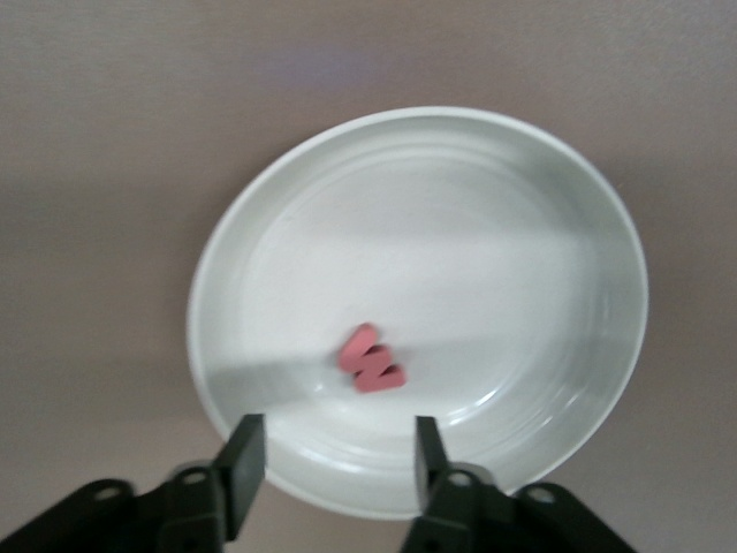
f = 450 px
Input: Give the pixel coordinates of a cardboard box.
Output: Not in view
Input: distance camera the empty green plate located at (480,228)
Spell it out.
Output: Not in view
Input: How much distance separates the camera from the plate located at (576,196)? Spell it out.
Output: One hundred eighty-five millimetres
